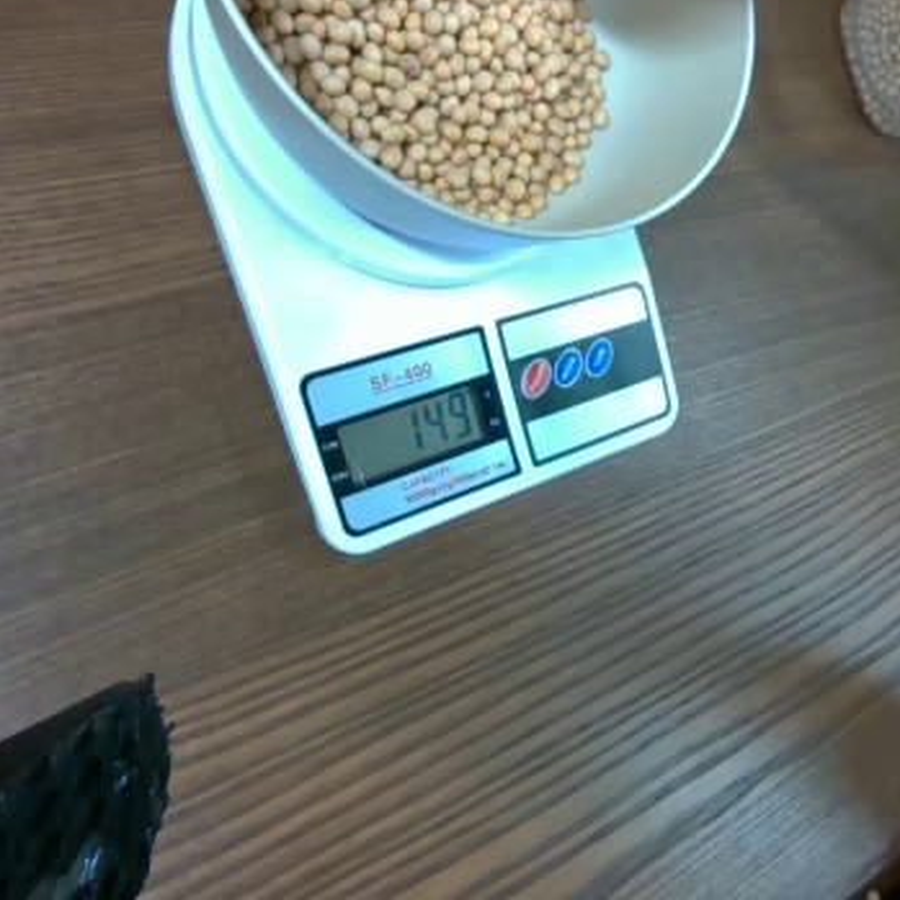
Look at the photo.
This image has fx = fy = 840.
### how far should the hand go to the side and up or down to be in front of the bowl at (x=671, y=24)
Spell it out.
Three centimetres to the right, seven centimetres up

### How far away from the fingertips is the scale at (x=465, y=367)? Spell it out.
Twenty-one centimetres

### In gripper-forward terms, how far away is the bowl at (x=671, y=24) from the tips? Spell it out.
Twenty-five centimetres

